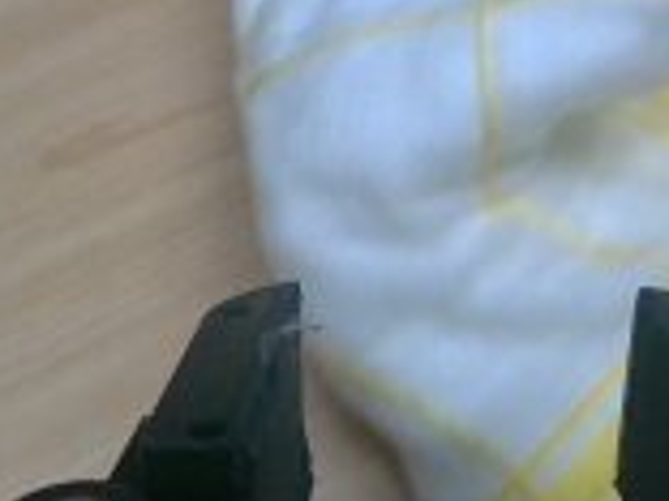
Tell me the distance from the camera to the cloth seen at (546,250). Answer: 0.152m
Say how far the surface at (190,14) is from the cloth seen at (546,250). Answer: 0.111m
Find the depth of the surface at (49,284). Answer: 0.177m
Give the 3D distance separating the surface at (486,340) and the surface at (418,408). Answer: 0.016m
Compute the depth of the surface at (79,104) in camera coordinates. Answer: 0.205m
